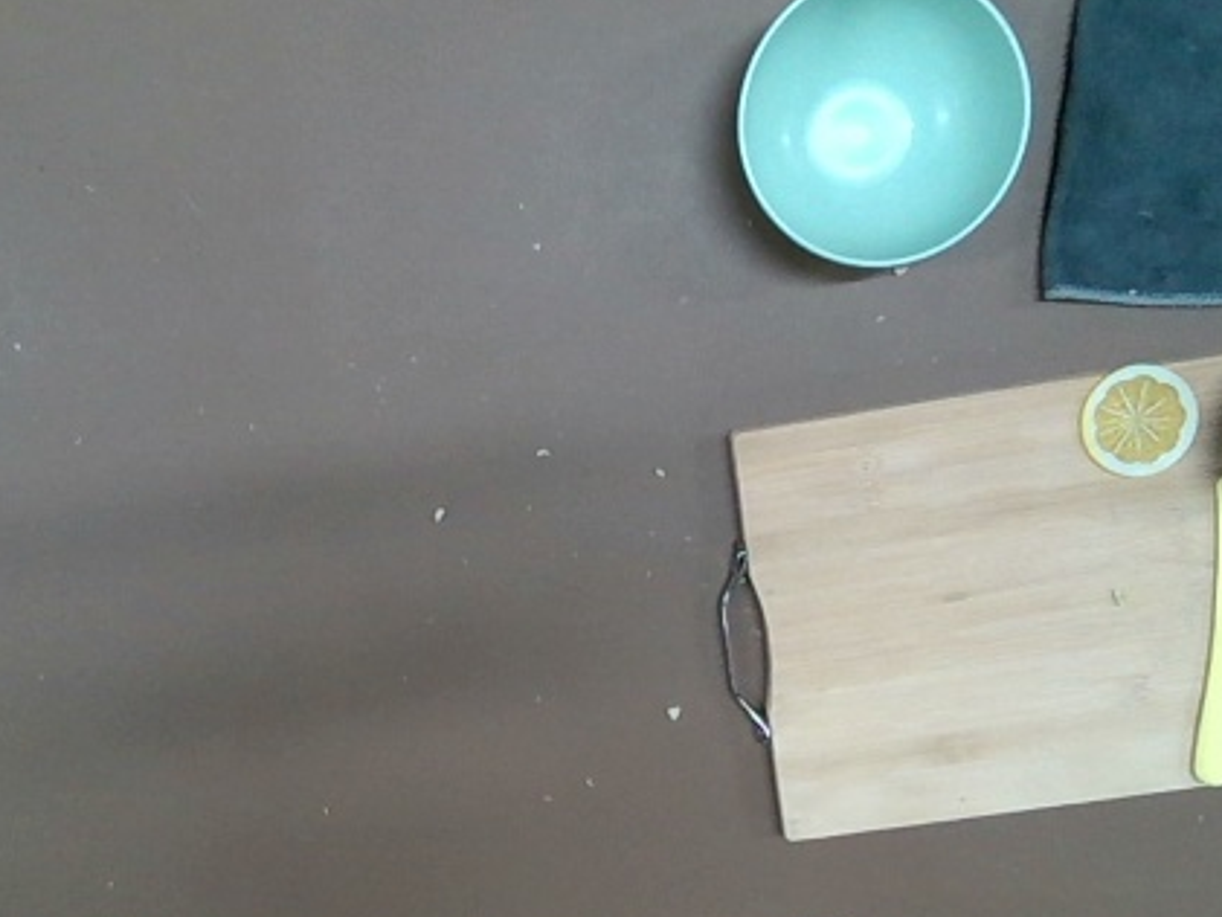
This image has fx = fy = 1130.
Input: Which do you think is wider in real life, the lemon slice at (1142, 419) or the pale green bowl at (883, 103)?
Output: pale green bowl
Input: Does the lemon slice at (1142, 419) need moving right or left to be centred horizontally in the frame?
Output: left
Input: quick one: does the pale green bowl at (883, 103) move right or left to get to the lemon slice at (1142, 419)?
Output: right
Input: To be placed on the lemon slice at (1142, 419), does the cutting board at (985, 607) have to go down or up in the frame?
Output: up
